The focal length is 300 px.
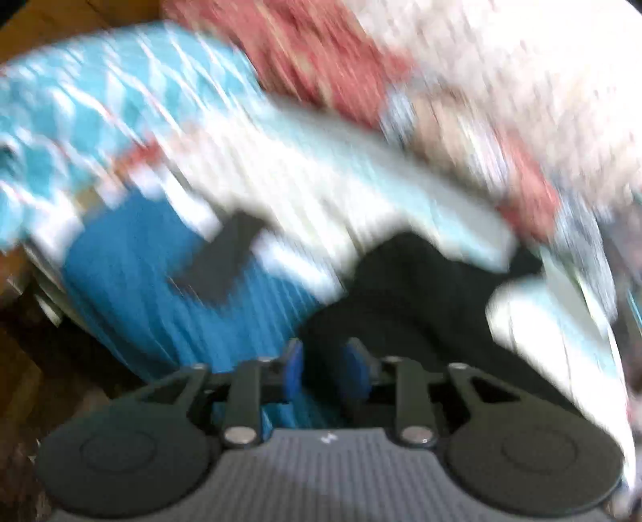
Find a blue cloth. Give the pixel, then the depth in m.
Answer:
(133, 273), 0.262 m

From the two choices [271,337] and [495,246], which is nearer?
[271,337]

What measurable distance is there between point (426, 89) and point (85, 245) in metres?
1.028

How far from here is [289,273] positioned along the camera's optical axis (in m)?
0.343

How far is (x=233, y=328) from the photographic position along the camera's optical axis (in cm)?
28.0

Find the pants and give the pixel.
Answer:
[401,297]

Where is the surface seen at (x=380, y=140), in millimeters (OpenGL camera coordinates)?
(138, 352, -716)

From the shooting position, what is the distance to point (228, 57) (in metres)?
0.530

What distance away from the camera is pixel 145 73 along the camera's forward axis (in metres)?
0.339

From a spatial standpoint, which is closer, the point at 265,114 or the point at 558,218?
the point at 265,114

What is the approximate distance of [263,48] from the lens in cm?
60.2

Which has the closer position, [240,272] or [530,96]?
[240,272]

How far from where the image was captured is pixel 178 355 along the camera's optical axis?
0.820 ft

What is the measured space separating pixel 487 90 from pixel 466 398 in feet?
4.953

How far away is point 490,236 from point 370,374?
2.349 feet

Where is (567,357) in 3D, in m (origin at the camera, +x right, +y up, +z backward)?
(0.555, -0.192, -0.506)

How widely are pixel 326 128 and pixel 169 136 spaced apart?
0.370 meters

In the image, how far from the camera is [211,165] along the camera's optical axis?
16.18 inches

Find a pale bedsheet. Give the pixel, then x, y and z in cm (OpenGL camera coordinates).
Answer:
[321, 180], at (-1.2, 16.1, -49.5)

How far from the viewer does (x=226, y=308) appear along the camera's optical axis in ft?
0.947
